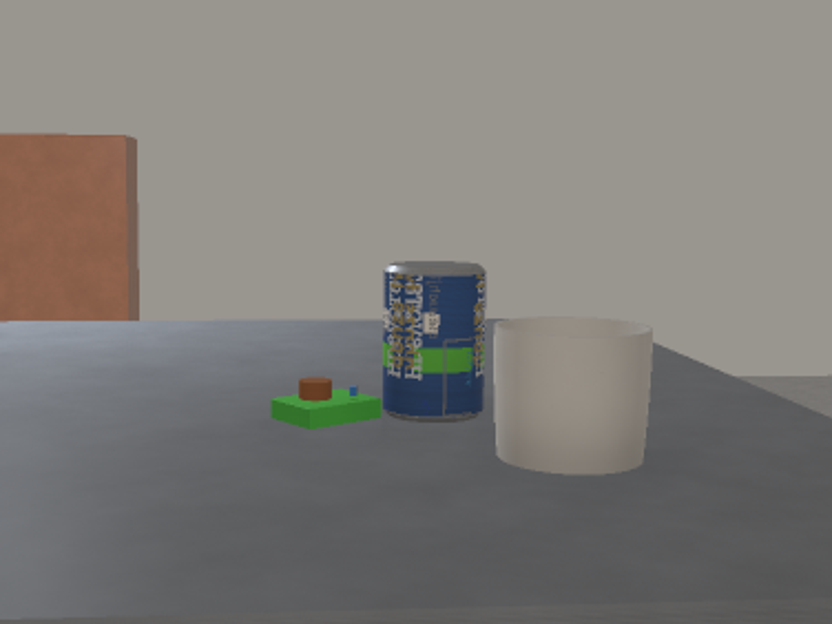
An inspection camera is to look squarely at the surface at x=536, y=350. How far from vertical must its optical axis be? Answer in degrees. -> roughly 89 degrees
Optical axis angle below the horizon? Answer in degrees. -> roughly 7 degrees
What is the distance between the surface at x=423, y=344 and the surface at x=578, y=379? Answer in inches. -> roughly 6in
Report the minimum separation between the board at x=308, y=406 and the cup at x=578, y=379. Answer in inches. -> roughly 4in
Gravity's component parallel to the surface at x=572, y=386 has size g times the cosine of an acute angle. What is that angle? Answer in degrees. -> roughly 2 degrees
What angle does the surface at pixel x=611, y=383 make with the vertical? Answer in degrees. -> roughly 2 degrees
